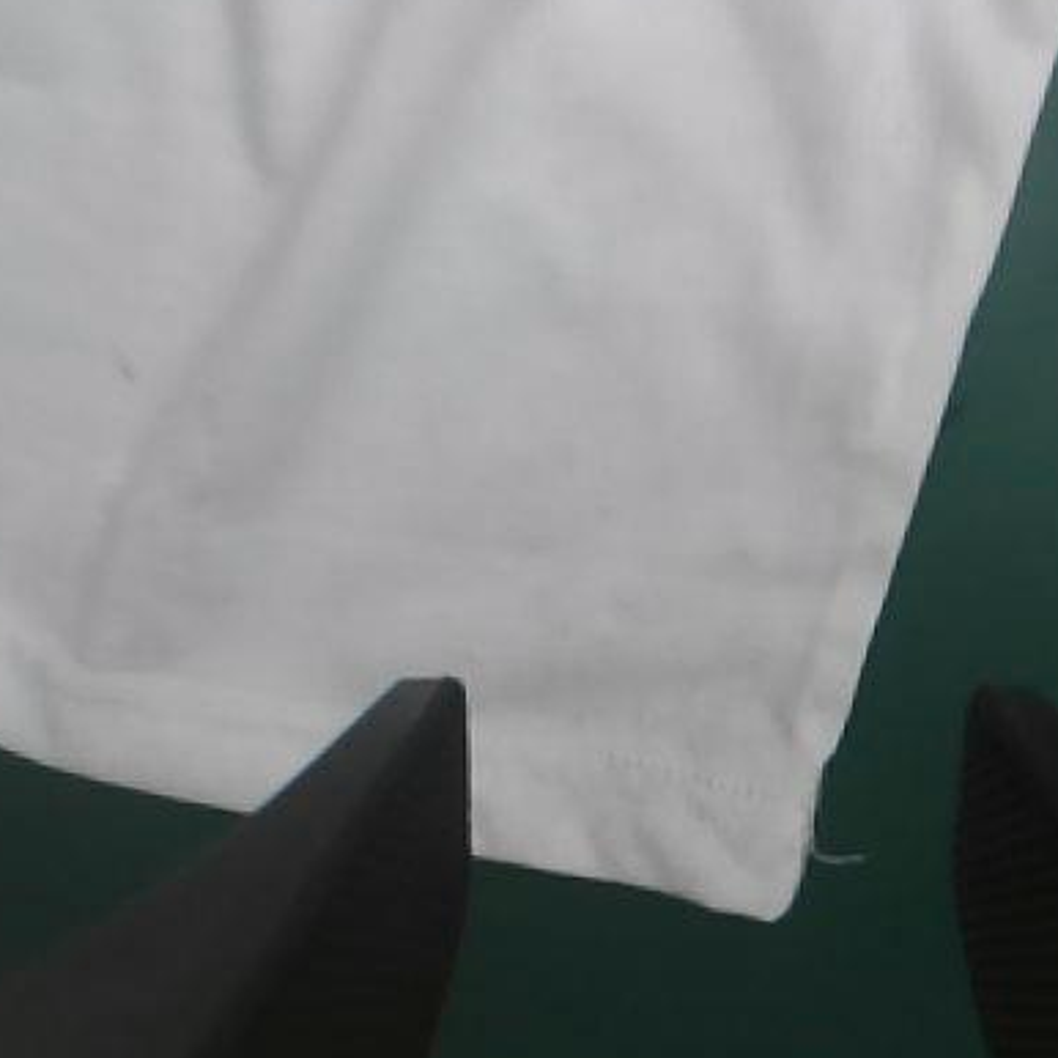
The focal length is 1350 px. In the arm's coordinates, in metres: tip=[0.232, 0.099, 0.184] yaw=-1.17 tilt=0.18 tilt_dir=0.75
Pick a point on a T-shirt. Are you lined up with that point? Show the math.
T-shirt: at (420, 253)
Going straight down, the gripper lands at: (747, 510)
Error right in the image ≈ -0.053 m
Error up in the image ≈ 0.040 m
Image right, in the arm's axes = (cos(yaw), sin(yaw)) = (cos(-1.17), sin(-1.17)) = (0.390, -0.921)
Image up, in the arm's axes = (-sin(yaw), cos(yaw)) = (0.921, 0.390)
Move = error right × image right + error up × image up = -0.053 × (0.390, -0.921) + 0.040 × (0.921, 0.390) = (0.016, 0.064) m
Target = tip + move = (0.232, 0.099) + (0.016, 0.064) = (0.248, 0.163) m
Distance to move = √(0.016² + 0.064²) = 0.066 m
Lined up (within 0.02 m)? 0.066 ≥ 0.02, so no
